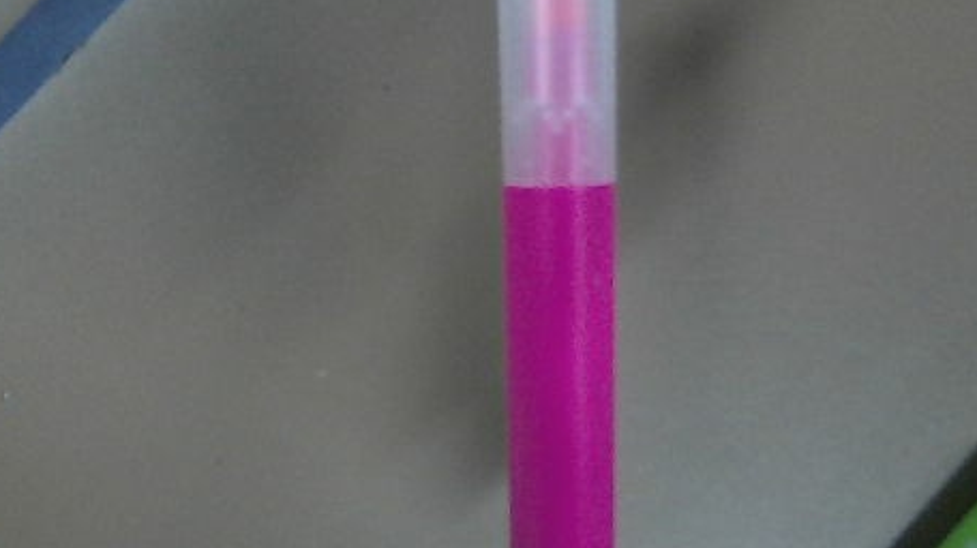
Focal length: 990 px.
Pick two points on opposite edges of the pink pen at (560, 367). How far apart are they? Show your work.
Actual span ~ 1.5 cm
Edge pixels: (508, 367), (613, 367)
Apparent span = 613 - 508 = 105 px
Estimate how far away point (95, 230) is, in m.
0.179
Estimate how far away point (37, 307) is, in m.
0.184
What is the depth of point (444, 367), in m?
0.184
